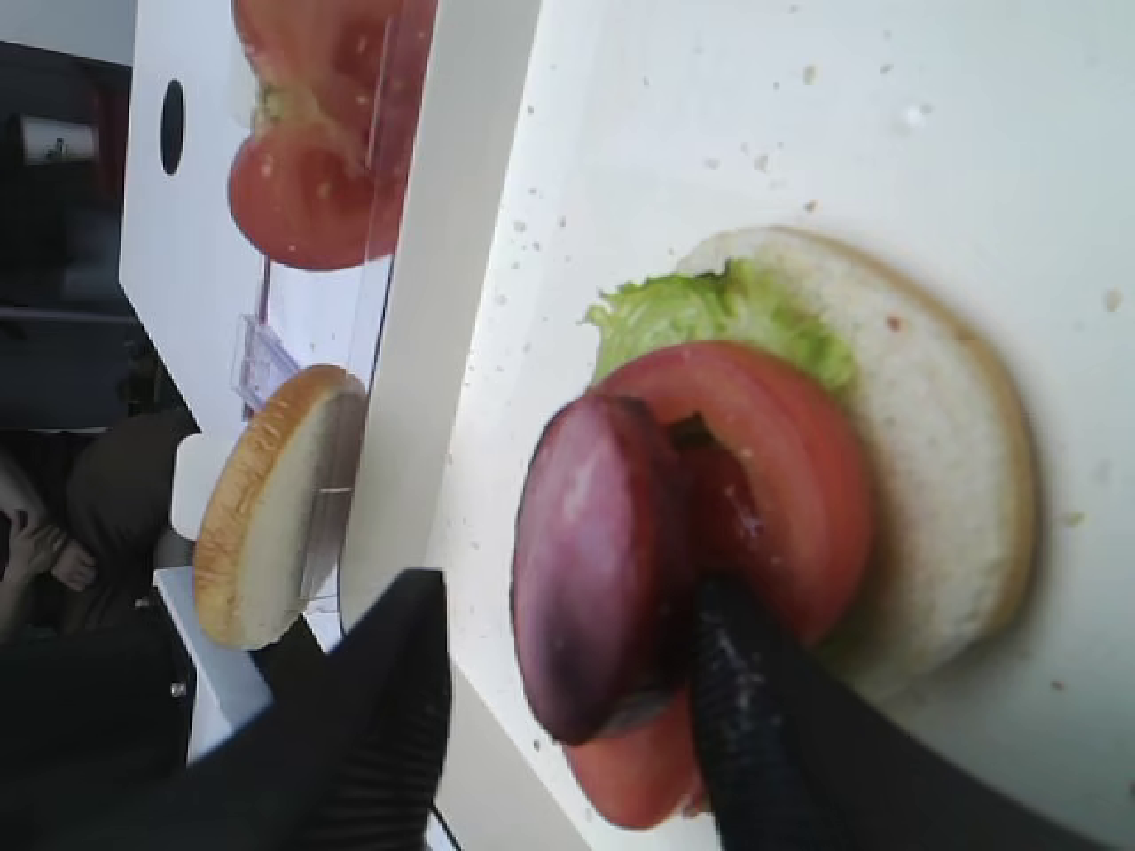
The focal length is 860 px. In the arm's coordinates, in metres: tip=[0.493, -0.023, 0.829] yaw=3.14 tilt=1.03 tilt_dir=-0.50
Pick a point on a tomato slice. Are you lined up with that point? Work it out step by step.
Tomato slice: pixel (781, 481)
Spot straight below the gripper: (572, 637)
Error right in the picture ≈ 0.016 m
Error up in the picture ≈ 0.021 m
Picture right, in the arm's axes = (cos(yaw), sin(yaw)) = (cos(3.14), sin(3.14)) = (-1.000, 0.002)
Picture up, in the arm's axes = (-sin(yaw), cos(yaw)) = (-0.002, -1.000)
Move = error right * picture right + error up * picture up = 0.016 * (-1.000, 0.002) + 0.021 * (-0.002, -1.000) = (-0.016, -0.021) m
New position = tip + move = (0.493, -0.023) + (-0.016, -0.021) = (0.477, -0.044) m
Distance to move = sqrt((-0.016)^2 + (-0.021)^2) = 0.026 m
Lined up (within 0.02 m)? 0.026 >= 0.02, so no
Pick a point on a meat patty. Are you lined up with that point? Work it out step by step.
Meat patty: pixel (603, 568)
Spot straight below the gripper: (572, 637)
Error right in the picture ≈ 0.008 m
Error up in the picture ≈ 0.010 m
Picture right, in the arm's axes = (cos(yaw), sin(yaw)) = (cos(3.14), sin(3.14)) = (-1.000, 0.002)
Picture up, in the arm's axes = (-sin(yaw), cos(yaw)) = (-0.002, -1.000)
Move = error right * picture right + error up * picture up = 0.008 * (-1.000, 0.002) + 0.010 * (-0.002, -1.000) = (-0.008, -0.010) m
New position = tip + move = (0.493, -0.023) + (-0.008, -0.010) = (0.485, -0.033) m
Distance to move = sqrt((-0.008)^2 + (-0.010)^2) = 0.013 m
Lined up (within 0.02 m)? 0.013 < 0.02, so yes
